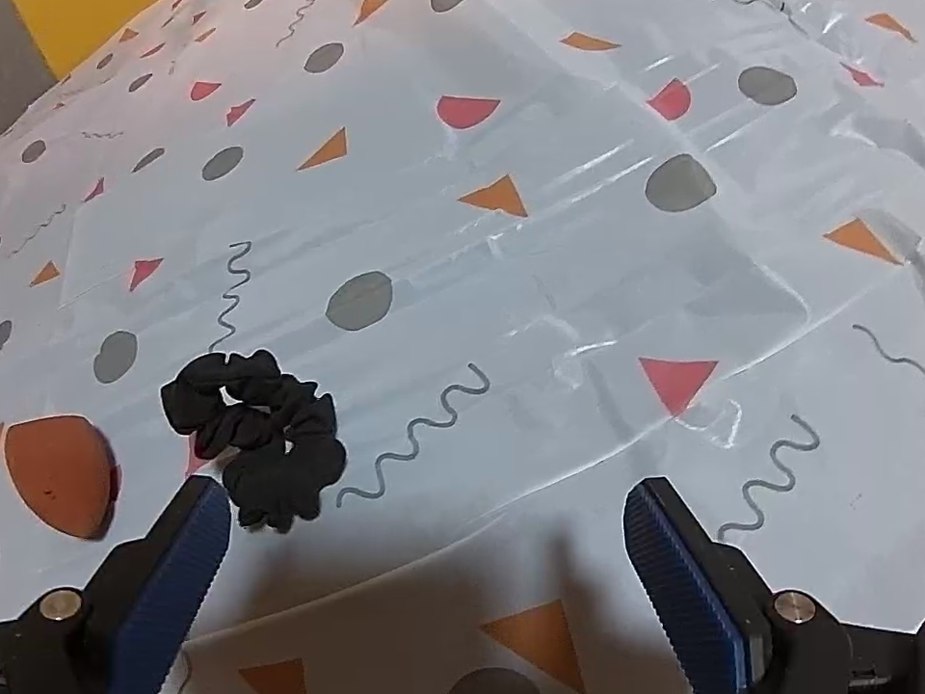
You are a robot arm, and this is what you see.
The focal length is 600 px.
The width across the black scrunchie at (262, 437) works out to 6.5 cm.
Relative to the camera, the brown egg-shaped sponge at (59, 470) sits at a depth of 20.1 cm.
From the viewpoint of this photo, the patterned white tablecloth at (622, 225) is 22.3 cm away.
